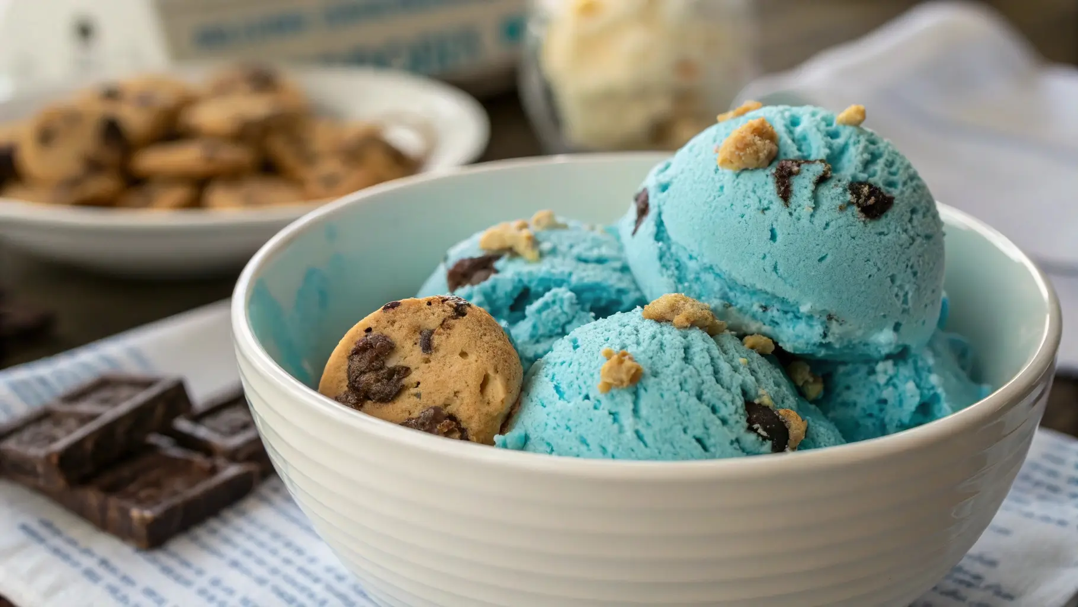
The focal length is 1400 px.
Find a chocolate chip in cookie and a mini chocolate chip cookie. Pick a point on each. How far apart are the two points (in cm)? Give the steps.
Chocolate chip in cookie: pixel (374, 370), depth ≈ 23.8 cm
Mini chocolate chip cookie: pixel (428, 369), depth ≈ 23.7 cm
Difference across the image ≈ 0.9 cm
Depth difference = 23.8 - 23.7 = 0.1 cm
Straight-line distance = √(difference across the image² + depth difference²) = √(0.9² + 0.1²) = 0.9 cm
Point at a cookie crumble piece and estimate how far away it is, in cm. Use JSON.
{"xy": [683, 313], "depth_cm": 23.9}
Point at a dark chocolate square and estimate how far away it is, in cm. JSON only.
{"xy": [155, 492], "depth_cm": 28.5}
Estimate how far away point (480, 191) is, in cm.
30.7
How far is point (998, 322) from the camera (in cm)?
26.7
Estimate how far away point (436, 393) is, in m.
0.234
